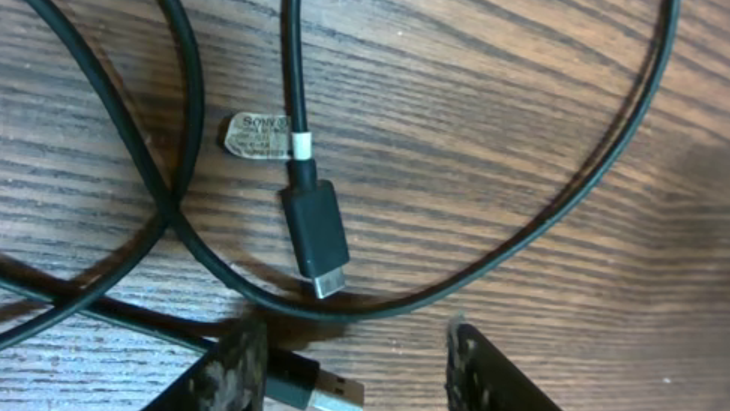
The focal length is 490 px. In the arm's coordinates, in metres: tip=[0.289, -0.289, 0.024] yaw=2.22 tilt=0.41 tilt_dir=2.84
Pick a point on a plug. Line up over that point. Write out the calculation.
Plug: pixel (311, 207)
Spot straight below the gripper: (326, 293)
Gap right in the picture ≈ -0.002 m
Gap up in the picture ≈ 0.022 m
Picture right, in the arm's axes = (cos(yaw), sin(yaw)) = (cos(2.22), sin(2.22)) = (-0.605, 0.797)
Picture up, in the arm's axes = (-sin(yaw), cos(yaw)) = (-0.797, -0.605)
Move = gap right · picture right + gap up · picture up = -0.002 · (-0.605, 0.797) + 0.022 · (-0.797, -0.605) = (-0.016, -0.015) m
Goal = tip + move = (0.289, -0.289) + (-0.016, -0.015) = (0.273, -0.304) m
Distance to move = √((-0.016)² + (-0.015)²) = 0.022 m
Lined up already (within 0.02 m)? 0.022 ≥ 0.02, so no
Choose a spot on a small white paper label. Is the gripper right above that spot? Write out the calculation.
Small white paper label: pixel (258, 134)
Spot straight below the gripper: (326, 293)
Gap right in the picture ≈ -0.013 m
Gap up in the picture ≈ 0.039 m
Picture right, in the arm's axes = (cos(yaw), sin(yaw)) = (cos(2.22), sin(2.22)) = (-0.605, 0.797)
Picture up, in the arm's axes = (-sin(yaw), cos(yaw)) = (-0.797, -0.605)
Move = gap right · picture right + gap up · picture up = -0.013 · (-0.605, 0.797) + 0.039 · (-0.797, -0.605) = (-0.023, -0.034) m
Goal = tip + move = (0.289, -0.289) + (-0.023, -0.034) = (0.266, -0.323) m
Distance to move = √((-0.023)² + (-0.034)²) = 0.041 m
Lined up (within 0.02 m)? 0.041 ≥ 0.02, so no
